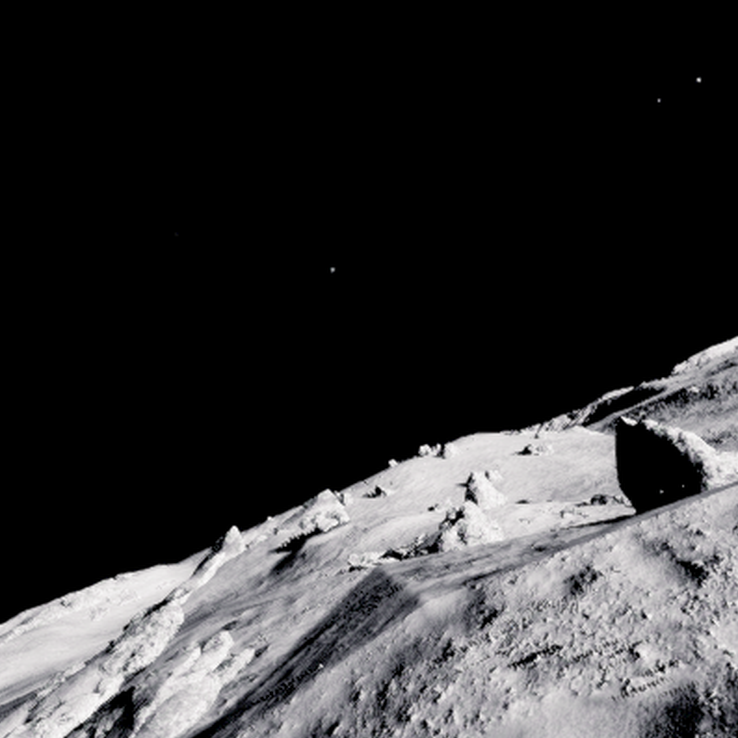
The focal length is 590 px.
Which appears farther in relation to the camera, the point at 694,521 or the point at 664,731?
the point at 694,521

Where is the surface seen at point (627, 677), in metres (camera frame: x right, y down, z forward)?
(2.01, 2.44, 4.53)

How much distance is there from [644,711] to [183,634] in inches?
400

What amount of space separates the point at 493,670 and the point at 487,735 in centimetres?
74

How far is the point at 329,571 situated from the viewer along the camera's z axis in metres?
66.8

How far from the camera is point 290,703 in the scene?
636 centimetres

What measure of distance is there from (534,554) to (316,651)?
3685 millimetres

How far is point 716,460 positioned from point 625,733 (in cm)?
875

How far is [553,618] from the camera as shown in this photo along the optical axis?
569cm

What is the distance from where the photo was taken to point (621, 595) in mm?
5723

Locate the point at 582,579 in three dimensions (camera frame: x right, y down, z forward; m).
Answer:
(2.30, 2.31, 6.28)

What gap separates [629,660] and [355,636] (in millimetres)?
3697

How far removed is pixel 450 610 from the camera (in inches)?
254

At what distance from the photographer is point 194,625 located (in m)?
13.1

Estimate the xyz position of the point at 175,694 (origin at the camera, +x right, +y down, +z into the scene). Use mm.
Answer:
(-2435, 4171, 7360)

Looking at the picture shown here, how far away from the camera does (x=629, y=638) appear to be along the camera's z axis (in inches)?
197

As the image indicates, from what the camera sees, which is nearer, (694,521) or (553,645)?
(553,645)

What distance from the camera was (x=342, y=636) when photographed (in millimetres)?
7911

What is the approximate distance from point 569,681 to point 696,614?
1341mm

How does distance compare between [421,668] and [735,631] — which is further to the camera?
[421,668]

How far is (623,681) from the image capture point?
177 inches

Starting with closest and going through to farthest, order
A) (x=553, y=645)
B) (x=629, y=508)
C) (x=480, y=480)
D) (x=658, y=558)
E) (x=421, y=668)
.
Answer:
(x=553, y=645)
(x=421, y=668)
(x=658, y=558)
(x=629, y=508)
(x=480, y=480)

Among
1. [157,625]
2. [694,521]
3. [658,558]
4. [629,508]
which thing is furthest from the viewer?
[629,508]
